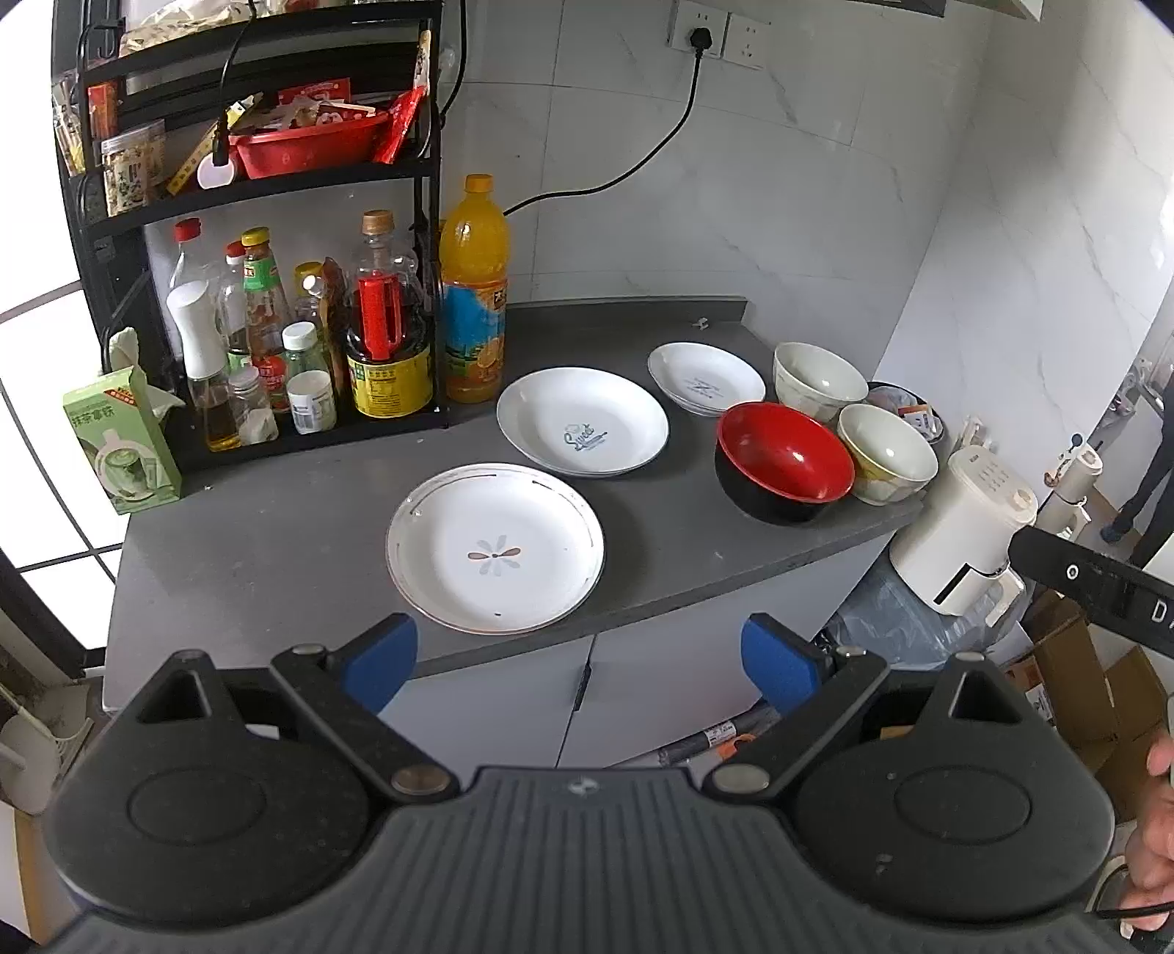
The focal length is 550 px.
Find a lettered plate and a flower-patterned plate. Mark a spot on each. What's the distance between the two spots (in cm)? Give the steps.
Lettered plate: pixel (580, 422), depth ≈ 69.4 cm
Flower-patterned plate: pixel (491, 548), depth ≈ 52.9 cm
Offset across the image ≈ 16.8 cm
Depth offset = 69.4 − 52.9 = 16.5 cm
Distance = √(offset across the image² + depth offset²) = √(16.8² + 16.5²) = 23.5 cm
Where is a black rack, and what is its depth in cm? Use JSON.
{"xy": [389, 37], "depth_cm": 45.9}
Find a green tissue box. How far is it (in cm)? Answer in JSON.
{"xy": [144, 468], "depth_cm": 46.7}
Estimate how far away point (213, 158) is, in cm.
37.0
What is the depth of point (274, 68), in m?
0.42
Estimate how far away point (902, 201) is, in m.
0.93
